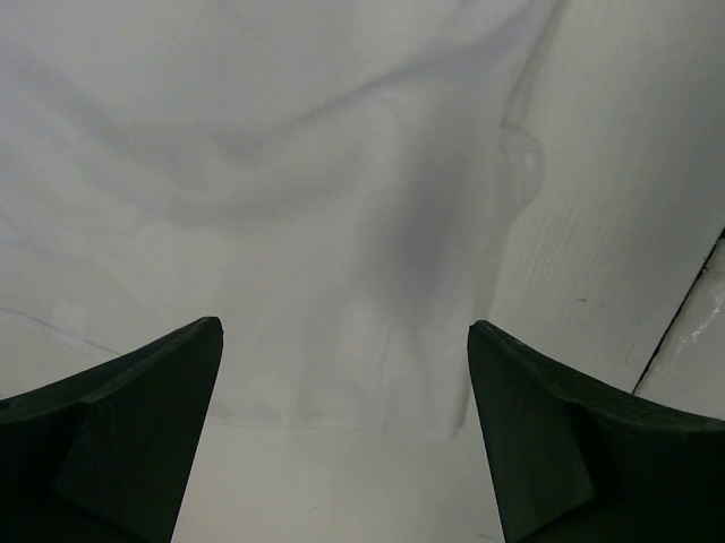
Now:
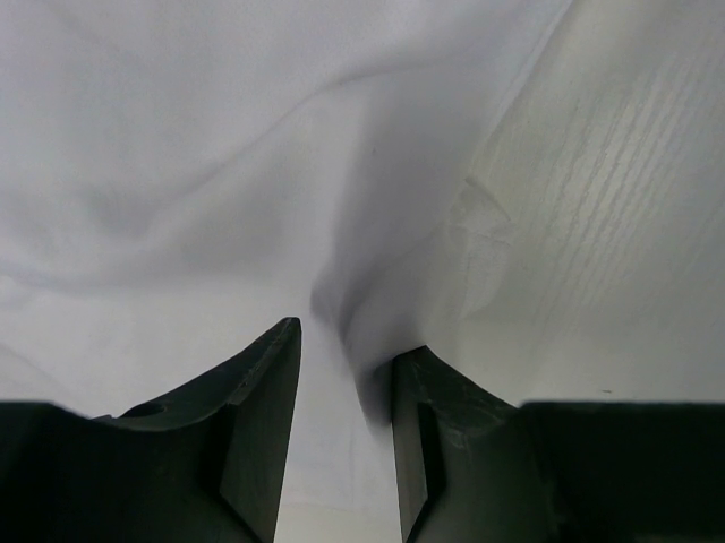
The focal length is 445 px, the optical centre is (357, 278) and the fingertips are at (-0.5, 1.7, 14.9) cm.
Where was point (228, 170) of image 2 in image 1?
[314, 119]
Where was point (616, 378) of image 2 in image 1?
[591, 287]
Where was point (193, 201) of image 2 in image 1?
[287, 142]
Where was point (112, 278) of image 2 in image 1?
[214, 208]
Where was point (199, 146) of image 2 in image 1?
[298, 101]
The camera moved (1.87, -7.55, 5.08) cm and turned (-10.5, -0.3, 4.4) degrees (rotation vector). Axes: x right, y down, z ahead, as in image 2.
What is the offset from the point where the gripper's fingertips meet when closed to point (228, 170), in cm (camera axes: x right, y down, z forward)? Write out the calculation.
In image 1: (314, 119)
Lens distortion: small
Corrected for the turn = (314, 119) rotated by (10.5, 0.3, -4.4) degrees = (296, 24)
Parallax in y = 24 - 170 = -146 px
Pixels from centre = 24 - 278 = -254 px
Depth = (focal length * move down - pixels from centre * move ahead) / parallax = (445 * (-7.55) - (-254) * 5.08) / (-146) = (-3359.75 - (-1290.32)) / (-146) = -2069.43 / (-146) = 14.2 cm
Right of the camera = (x - centre x) * depth / focal length = (228 - 357) * 14.2 / 445 = -4.1 cm
Down from the camera = (y - centre y) * depth / focal length = (170 - 278) * 14.2 / 445 = -3.4 cm
From the fingertips = (right, down, depth) - fingertips = (-4.1, -3.4, 14.2) - (-0.5, 1.7, 14.9) = (-3.6, -5.1, -0.7) cm
Between the fingers? no
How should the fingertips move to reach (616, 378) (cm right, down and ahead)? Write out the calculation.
In image 1: (591, 287)
Lens distortion: small
Corrected for the turn = (591, 287) rotated by (10.5, 0.3, -4.4) degrees = (595, 186)
Parallax in y = 186 - 378 = -192 px
Pixels from centre = 186 - 278 = -92 px
Depth = (focal length * move down - pixels from centre * move ahead) / parallax = (445 * (-7.55) - (-92) * 5.08) / (-192) = (-3359.75 - (-467.36)) / (-192) = -2892.39 / (-192) = 15.1 cm
Right of the camera = (x - centre x) * depth / focal length = (616 - 357) * 15.1 / 445 = 8.8 cm
Down from the camera = (y - centre y) * depth / focal length = (378 - 278) * 15.1 / 445 = 3.4 cm
From the fingertips = (right, down, depth) - fingertips = (8.8, 3.4, 15.1) - (-0.5, 1.7, 14.9) = (9.3, 1.7, 0.2) cm
Between the fingers? no
